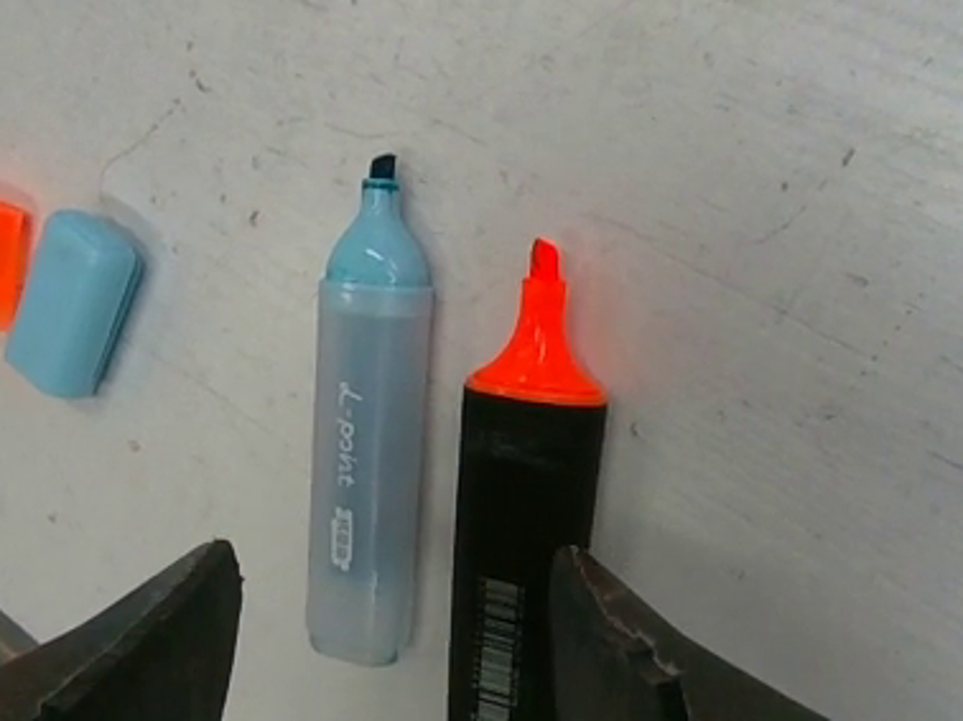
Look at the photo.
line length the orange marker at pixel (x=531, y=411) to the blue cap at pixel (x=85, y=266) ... 11.0 cm.
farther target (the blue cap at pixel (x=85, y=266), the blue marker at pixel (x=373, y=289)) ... The blue cap.
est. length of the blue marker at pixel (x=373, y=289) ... 10.2 cm.
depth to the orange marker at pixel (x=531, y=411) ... 17.8 cm.
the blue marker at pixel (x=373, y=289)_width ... 2.2 cm.
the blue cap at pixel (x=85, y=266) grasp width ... 2.3 cm.
